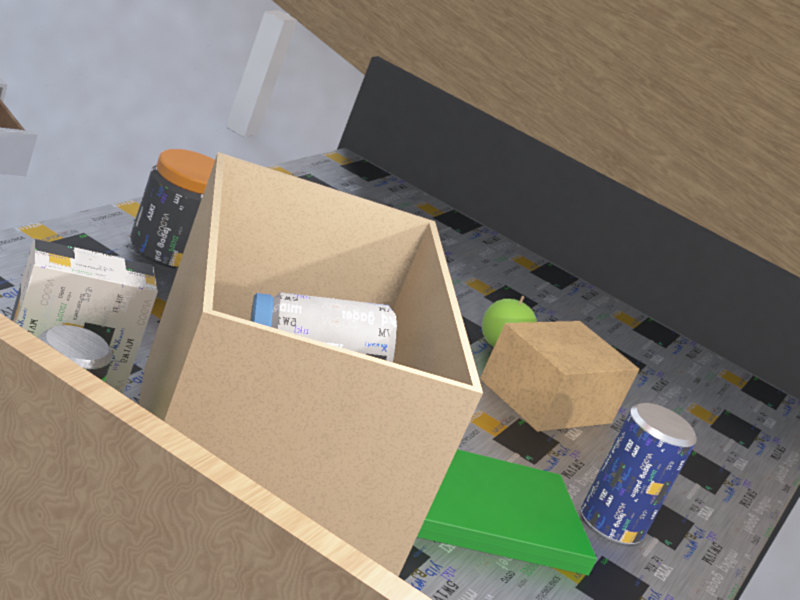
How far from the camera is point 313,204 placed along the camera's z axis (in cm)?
117.8

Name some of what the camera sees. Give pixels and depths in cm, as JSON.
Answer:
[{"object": "can", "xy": [638, 473], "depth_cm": 124.2}, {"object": "jar", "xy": [170, 205], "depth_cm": 140.4}]

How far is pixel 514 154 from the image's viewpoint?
1885 mm

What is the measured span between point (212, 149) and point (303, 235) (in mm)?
3064

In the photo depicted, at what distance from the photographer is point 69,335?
3.189 ft

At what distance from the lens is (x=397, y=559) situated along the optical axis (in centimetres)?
99.2

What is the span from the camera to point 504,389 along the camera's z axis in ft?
4.759

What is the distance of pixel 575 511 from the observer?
49.49 inches

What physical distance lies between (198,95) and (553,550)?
3.614 metres

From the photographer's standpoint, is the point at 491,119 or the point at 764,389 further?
the point at 491,119

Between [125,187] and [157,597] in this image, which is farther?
[125,187]

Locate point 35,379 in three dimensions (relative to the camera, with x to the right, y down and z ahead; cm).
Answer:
(-19.8, 4.3, 73.8)

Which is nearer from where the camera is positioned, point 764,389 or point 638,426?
point 638,426

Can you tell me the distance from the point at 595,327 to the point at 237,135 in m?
2.812

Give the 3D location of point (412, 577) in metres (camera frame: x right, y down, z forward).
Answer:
(0.010, 0.226, 1.104)

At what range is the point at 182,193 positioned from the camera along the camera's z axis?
4.588ft

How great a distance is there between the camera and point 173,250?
56.05 inches

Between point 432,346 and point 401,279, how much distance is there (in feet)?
0.529
